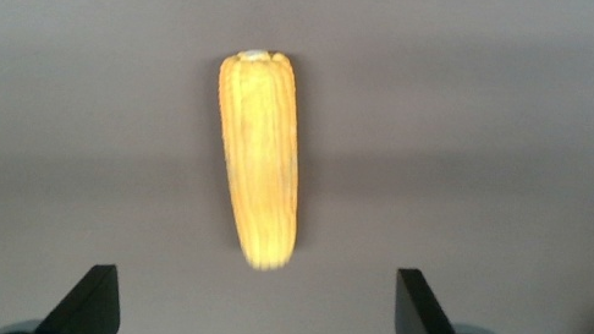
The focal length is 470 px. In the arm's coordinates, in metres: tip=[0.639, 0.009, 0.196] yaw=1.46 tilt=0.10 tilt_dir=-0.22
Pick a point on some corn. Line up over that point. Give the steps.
Corn: at (259, 160)
Going straight down, the gripper lands at: (276, 149)
Offset right in the picture ≈ -0.010 m
Offset up in the picture ≈ -0.007 m
Picture right, in the arm's axes = (cos(yaw), sin(yaw)) = (cos(1.46), sin(1.46)) = (0.111, 0.994)
Picture up, in the arm's axes = (-sin(yaw), cos(yaw)) = (-0.994, 0.111)
Move = offset right * picture right + offset up * picture up = -0.010 * (0.111, 0.994) + (-0.007) * (-0.994, 0.111) = (0.006, -0.011) m
Goal = tip + move = (0.639, 0.009) + (0.006, -0.011) = (0.645, -0.002) m
Length of the move = sqrt(0.006^2 + (-0.011)^2) = 0.013 m
Already lined up (within 0.02 m)? 0.013 < 0.02, so yes
